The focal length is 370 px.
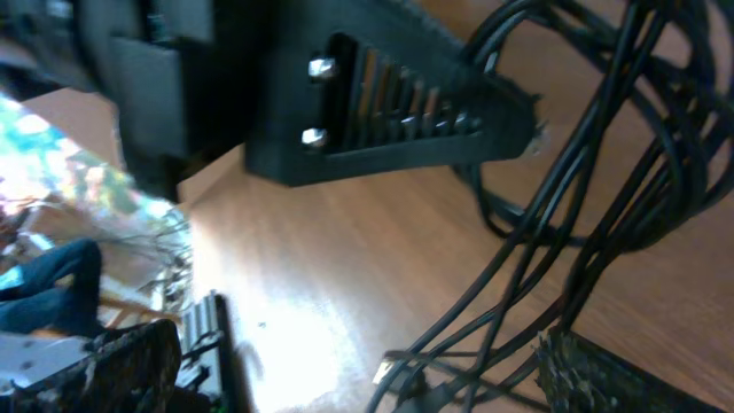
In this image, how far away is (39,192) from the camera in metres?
1.994

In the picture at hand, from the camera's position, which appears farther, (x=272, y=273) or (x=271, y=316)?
(x=272, y=273)

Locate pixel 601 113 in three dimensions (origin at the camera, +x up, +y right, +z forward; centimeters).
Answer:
(2.5, 6.4, 9.9)

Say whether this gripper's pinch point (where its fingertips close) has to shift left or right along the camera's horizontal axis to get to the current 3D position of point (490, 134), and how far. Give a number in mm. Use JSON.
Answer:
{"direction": "right", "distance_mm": 38}

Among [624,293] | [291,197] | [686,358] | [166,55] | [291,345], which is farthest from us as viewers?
[291,197]

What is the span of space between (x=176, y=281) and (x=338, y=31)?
262.1 cm

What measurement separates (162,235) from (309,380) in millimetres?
2311

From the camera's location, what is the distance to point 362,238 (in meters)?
0.468

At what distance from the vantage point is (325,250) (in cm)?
49.4

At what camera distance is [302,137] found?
0.113 m

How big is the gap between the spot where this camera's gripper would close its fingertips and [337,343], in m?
0.321

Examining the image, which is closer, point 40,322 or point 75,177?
point 40,322

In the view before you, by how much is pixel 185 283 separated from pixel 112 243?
1.592 ft

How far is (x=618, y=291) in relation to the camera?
28.0 centimetres

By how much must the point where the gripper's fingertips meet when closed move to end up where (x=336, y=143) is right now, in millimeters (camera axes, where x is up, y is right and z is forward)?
(55, -9, 25)

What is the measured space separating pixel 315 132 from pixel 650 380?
9.6cm

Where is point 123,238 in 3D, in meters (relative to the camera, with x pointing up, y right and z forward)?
(-0.197, -1.464, 2.250)

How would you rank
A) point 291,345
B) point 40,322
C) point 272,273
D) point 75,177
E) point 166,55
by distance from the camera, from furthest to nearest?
point 75,177
point 40,322
point 272,273
point 291,345
point 166,55

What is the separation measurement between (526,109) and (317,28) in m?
0.062

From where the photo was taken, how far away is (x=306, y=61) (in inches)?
3.91

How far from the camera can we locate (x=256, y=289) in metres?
0.525

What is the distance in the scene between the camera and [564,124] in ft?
1.319

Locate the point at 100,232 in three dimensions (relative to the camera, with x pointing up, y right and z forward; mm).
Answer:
(-158, -1560, 2186)

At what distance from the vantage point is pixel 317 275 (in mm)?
473

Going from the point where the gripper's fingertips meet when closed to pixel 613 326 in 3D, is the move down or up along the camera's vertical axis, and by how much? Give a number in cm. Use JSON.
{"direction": "down", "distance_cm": 5.3}

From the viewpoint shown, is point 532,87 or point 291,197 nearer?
point 532,87

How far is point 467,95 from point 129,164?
0.093 m
